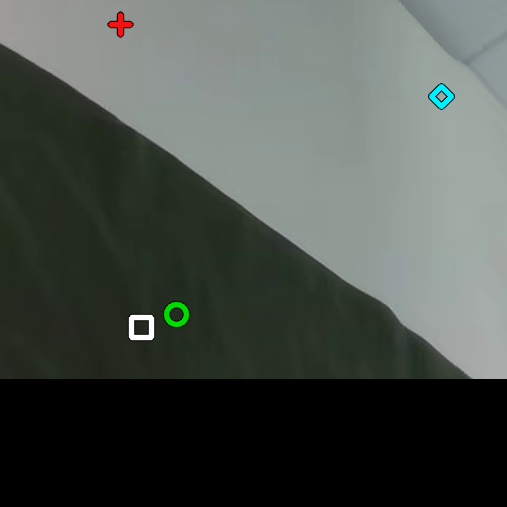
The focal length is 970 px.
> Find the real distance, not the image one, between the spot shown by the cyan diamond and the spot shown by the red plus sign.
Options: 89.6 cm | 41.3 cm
41.3 cm
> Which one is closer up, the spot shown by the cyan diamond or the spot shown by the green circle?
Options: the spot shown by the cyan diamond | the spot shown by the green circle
the spot shown by the green circle
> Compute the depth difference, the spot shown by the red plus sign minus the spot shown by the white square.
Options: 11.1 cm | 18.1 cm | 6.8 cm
11.1 cm
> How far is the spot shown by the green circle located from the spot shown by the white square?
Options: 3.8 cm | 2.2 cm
2.2 cm
